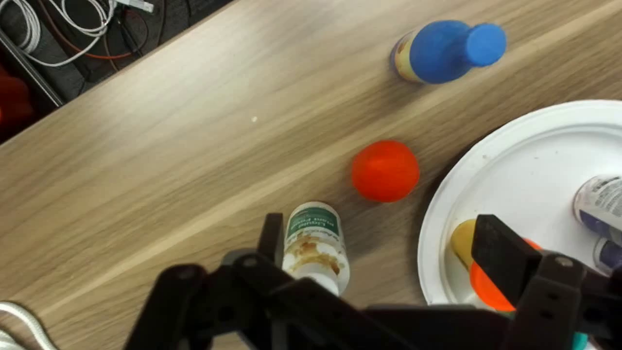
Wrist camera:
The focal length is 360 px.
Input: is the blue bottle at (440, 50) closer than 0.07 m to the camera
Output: no
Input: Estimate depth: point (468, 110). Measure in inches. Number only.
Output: 10.2
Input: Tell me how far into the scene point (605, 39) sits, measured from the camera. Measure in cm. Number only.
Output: 24.5
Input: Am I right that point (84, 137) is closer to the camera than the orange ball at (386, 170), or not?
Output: no
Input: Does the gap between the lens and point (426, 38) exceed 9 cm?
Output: yes
